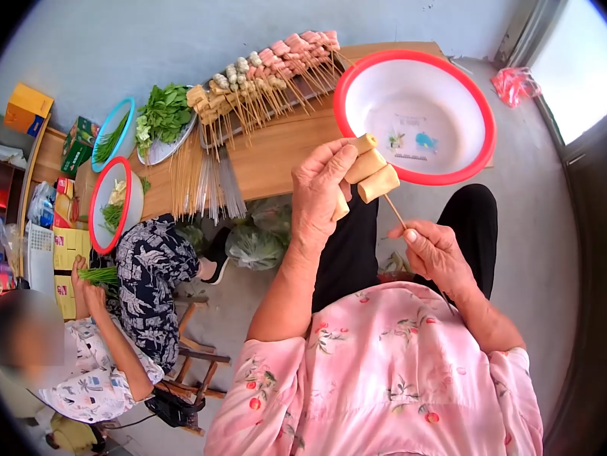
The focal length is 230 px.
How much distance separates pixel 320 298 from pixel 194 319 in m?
0.789

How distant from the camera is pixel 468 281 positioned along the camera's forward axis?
0.230 metres

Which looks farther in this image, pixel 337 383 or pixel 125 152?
pixel 125 152

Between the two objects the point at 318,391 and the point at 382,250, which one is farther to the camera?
the point at 382,250

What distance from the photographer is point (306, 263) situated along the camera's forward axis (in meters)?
0.283

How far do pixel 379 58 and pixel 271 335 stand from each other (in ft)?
1.937

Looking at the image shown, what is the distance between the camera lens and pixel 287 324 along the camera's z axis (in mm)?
300

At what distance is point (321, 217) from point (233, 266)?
733mm

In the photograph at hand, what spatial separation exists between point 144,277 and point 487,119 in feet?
3.074

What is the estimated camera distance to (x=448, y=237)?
238mm

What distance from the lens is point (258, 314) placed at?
1.029 feet

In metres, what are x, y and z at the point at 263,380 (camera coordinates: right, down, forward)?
(-0.048, 0.175, 0.225)

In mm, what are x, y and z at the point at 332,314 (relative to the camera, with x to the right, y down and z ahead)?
(41, 125, 321)

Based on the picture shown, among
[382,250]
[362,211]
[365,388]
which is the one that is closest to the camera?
[365,388]

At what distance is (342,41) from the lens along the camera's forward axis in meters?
0.723

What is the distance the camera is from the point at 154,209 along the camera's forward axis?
70.2 cm

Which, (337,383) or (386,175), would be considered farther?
(386,175)

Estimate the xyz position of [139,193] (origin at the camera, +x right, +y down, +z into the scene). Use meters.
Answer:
(-0.629, -0.131, 0.725)

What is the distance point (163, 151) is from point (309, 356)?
2.699ft

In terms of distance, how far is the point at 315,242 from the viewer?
0.895 ft

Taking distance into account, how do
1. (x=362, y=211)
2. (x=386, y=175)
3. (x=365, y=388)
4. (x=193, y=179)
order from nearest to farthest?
(x=365, y=388)
(x=386, y=175)
(x=362, y=211)
(x=193, y=179)

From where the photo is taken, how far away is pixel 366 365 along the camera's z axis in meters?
0.216

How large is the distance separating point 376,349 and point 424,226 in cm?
16.0
